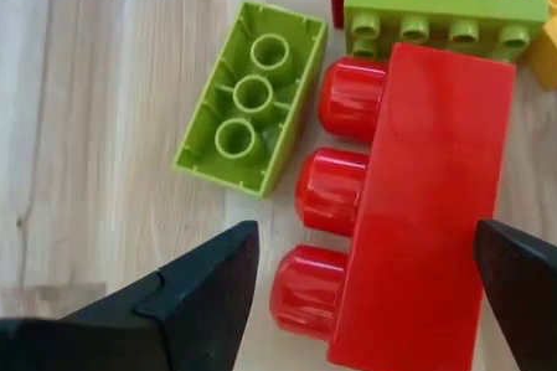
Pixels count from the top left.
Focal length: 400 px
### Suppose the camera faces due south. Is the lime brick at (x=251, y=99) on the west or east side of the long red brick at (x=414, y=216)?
East

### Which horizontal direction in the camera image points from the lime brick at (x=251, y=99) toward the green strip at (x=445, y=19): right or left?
Right

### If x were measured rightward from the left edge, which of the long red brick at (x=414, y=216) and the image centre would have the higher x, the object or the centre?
The object

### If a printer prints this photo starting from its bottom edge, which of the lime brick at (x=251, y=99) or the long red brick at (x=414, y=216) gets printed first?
The long red brick

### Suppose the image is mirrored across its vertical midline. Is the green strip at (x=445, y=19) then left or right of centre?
Left

